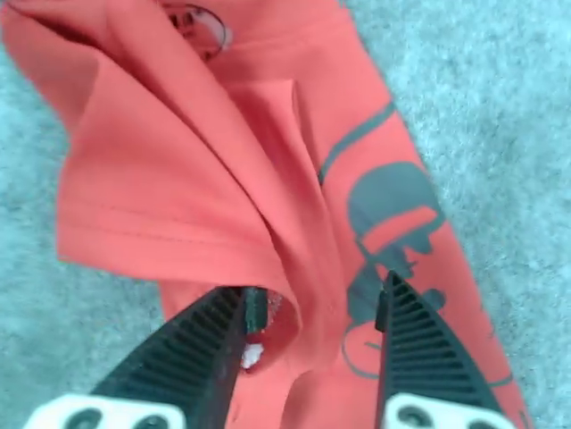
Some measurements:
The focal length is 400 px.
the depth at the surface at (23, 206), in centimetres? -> 15.6 cm
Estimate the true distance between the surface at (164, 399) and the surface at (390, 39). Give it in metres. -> 0.138 m
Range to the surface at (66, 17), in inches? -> 4.7 in
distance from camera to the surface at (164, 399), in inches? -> 3.1 in
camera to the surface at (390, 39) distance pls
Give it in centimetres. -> 15.0 cm
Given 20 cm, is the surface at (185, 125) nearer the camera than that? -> yep
